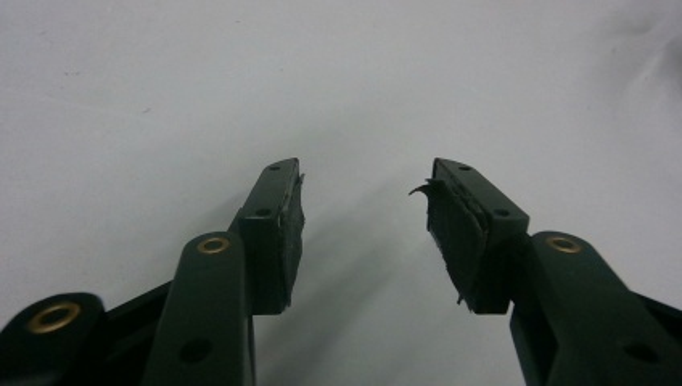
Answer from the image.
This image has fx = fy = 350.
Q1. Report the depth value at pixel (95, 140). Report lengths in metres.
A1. 0.121 metres

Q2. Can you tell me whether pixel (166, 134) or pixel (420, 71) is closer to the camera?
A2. pixel (166, 134)

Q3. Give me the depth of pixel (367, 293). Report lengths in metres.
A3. 0.112 metres

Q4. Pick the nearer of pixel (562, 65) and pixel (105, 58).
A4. pixel (105, 58)

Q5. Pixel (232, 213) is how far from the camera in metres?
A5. 0.117 metres

